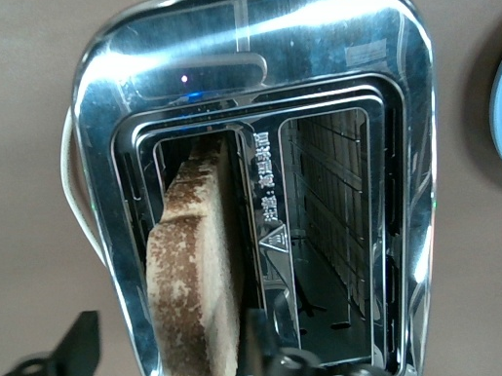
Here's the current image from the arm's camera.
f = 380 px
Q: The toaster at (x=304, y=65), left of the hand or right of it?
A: right
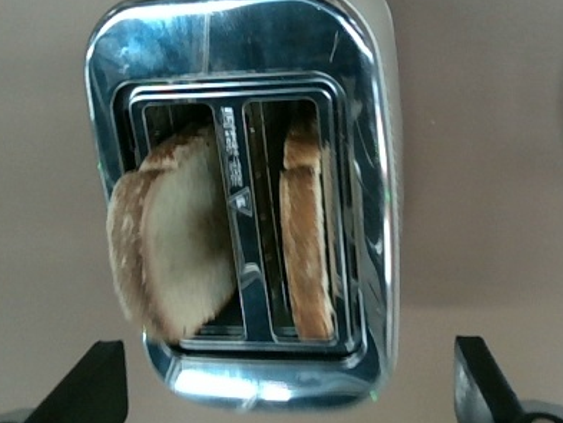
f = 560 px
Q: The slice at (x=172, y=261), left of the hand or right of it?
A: left
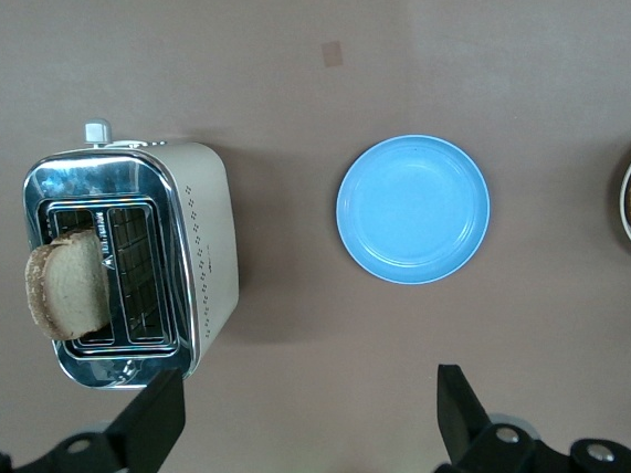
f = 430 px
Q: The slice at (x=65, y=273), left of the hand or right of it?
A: left
